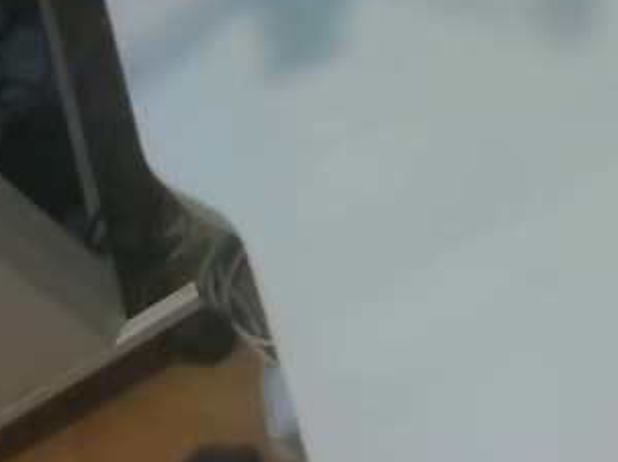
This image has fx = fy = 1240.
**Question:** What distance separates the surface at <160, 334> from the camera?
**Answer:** about 129 centimeters

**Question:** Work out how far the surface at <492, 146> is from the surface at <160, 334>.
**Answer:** about 96 centimeters

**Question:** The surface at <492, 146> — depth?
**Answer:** about 36 centimeters

